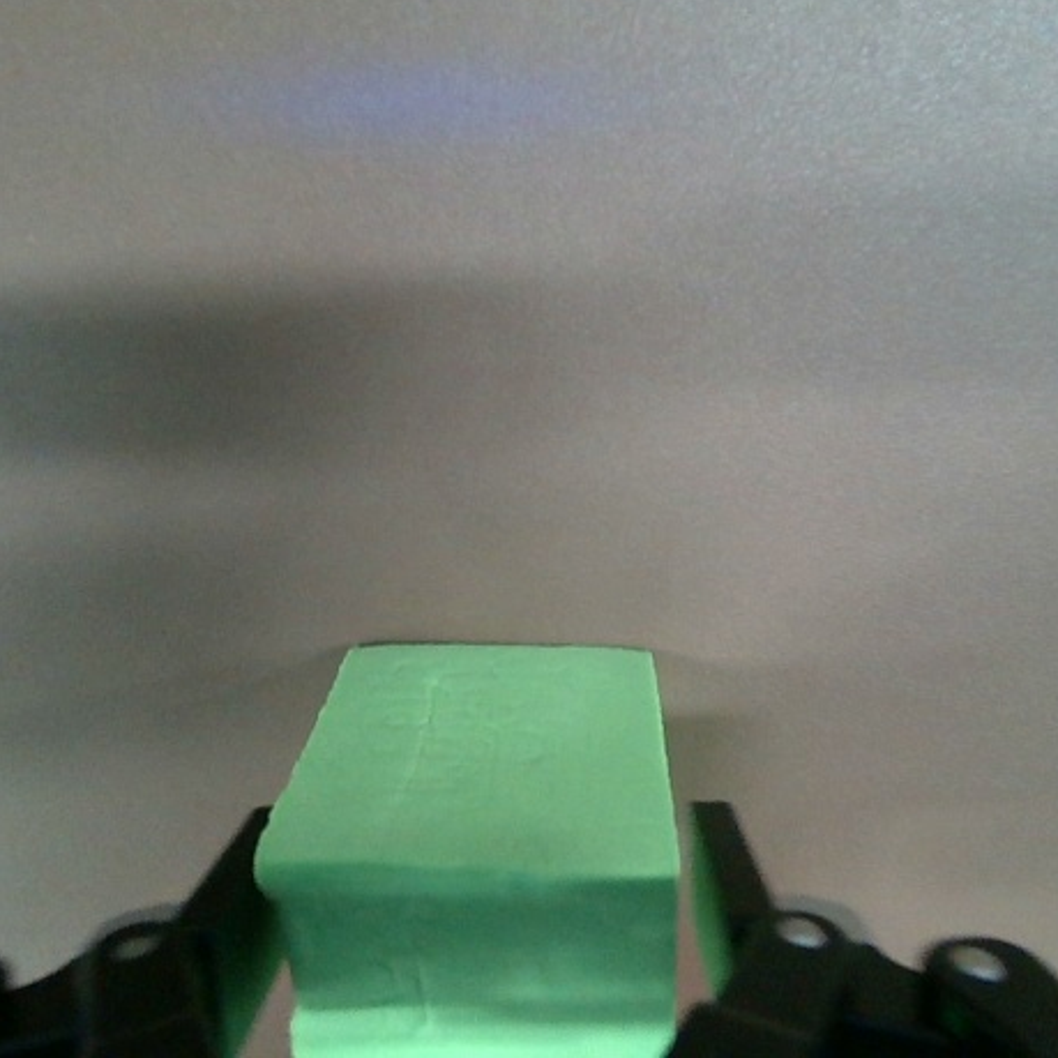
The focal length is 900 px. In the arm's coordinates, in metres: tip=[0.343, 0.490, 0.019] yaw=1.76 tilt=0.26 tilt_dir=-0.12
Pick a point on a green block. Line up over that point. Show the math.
Green block: pixel (469, 849)
Where the gripper would land: (495, 833)
Offset right in the image ≈ 0.001 m
Offset up in the image ≈ 0.027 m
Image right, in the arm's axes = (cos(yaw), sin(yaw)) = (cos(1.76), sin(1.76)) = (-0.188, 0.982)
Image up, in the arm's axes = (-sin(yaw), cos(yaw)) = (-0.982, -0.188)
Move = offset right × image right + offset up × image up = 0.001 × (-0.188, 0.982) + 0.027 × (-0.982, -0.188) = (-0.027, -0.004) m
Target = tip + move = (0.343, 0.490) + (-0.027, -0.004) = (0.316, 0.486) m
Distance to move = √((-0.027)² + (-0.004)²) = 0.027 m
Lined up to begin with (within 0.02 m)? 0.027 ≥ 0.02, so no
